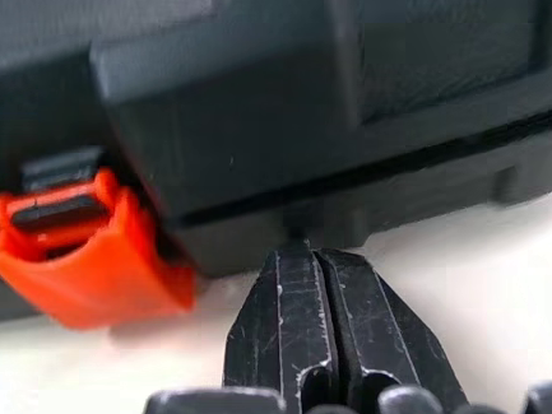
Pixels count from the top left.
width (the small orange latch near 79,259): 2.7 cm
